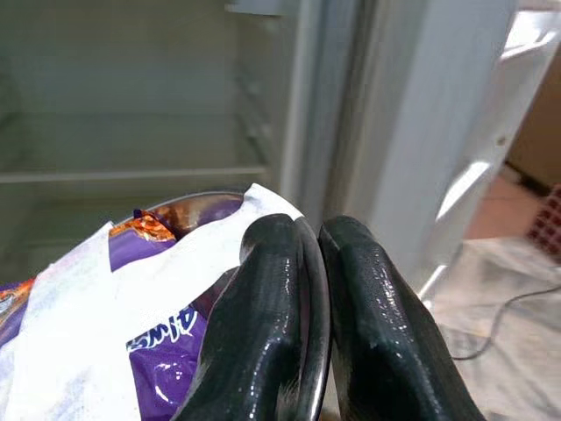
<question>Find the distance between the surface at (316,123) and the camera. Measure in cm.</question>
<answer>31.6</answer>
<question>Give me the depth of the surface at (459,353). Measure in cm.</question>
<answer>98.2</answer>
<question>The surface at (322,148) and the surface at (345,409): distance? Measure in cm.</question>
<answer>26.2</answer>
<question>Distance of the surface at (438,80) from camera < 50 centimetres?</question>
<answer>yes</answer>
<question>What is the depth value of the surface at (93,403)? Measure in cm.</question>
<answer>9.4</answer>
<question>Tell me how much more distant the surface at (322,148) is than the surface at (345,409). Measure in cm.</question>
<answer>24.5</answer>
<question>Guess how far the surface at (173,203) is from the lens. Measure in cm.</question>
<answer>15.5</answer>
